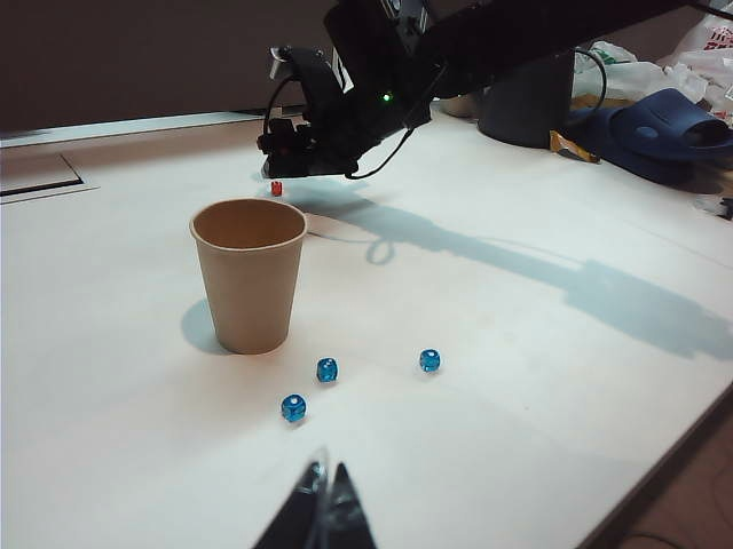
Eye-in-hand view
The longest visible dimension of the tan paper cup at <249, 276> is 112 millimeters.
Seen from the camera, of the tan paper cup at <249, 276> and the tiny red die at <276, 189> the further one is the tiny red die.
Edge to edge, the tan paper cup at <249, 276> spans 60 millimeters.
